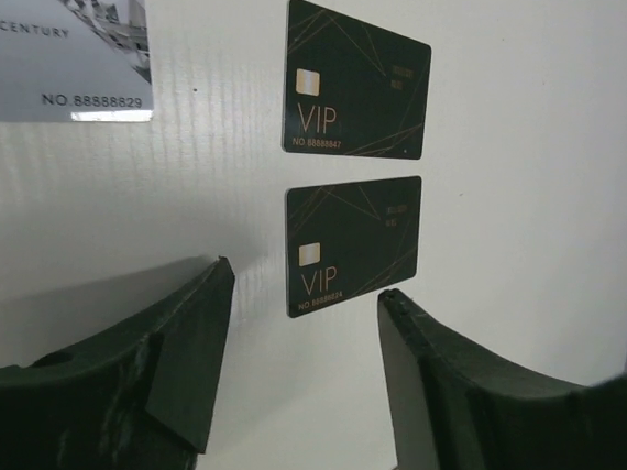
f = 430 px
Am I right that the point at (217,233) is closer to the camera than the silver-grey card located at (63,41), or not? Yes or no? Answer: No.
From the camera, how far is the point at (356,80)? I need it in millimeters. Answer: 177 millimeters.
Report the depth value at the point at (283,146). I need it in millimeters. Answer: 159 millimeters.
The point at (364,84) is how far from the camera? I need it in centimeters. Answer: 18.0 centimeters.
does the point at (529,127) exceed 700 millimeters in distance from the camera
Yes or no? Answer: No.
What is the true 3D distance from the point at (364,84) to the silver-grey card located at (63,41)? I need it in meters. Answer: 0.110 meters.
